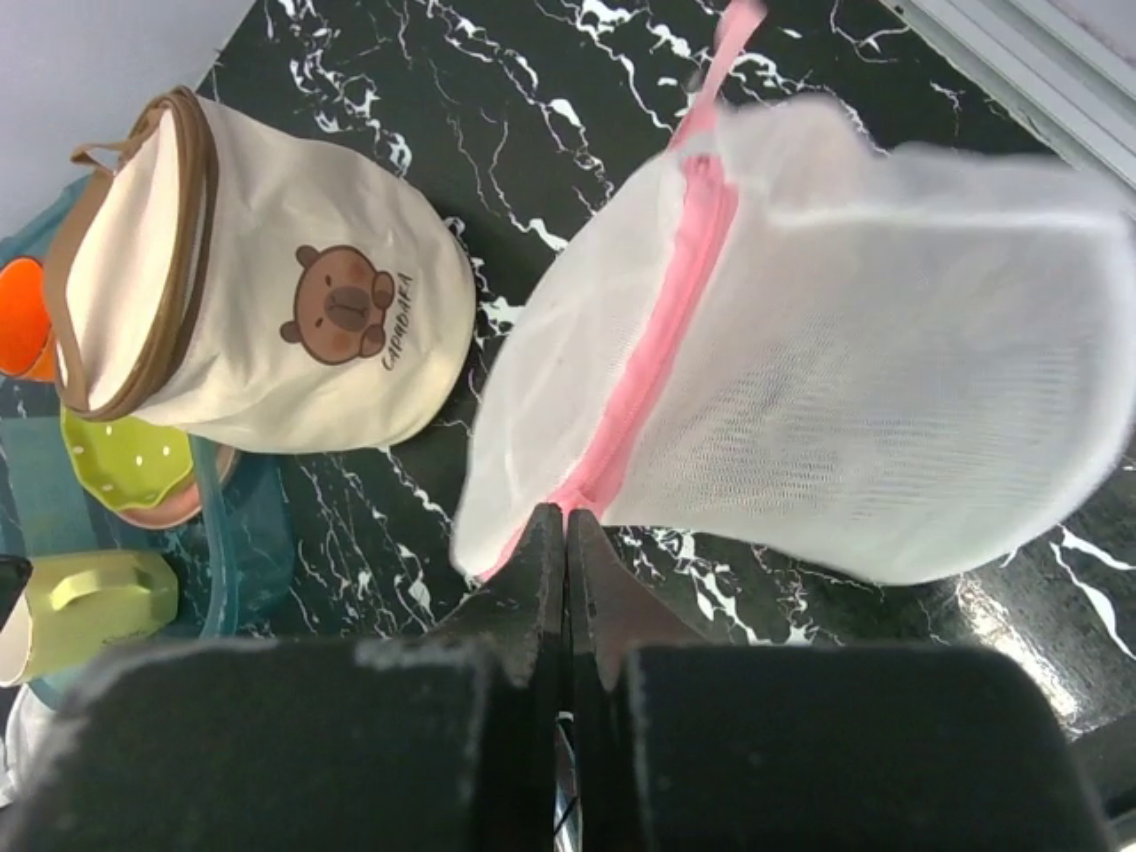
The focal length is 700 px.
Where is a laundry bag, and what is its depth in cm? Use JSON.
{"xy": [254, 291], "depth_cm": 33.1}
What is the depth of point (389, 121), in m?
0.48
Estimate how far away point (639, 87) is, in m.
0.40
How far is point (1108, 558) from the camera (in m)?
0.30
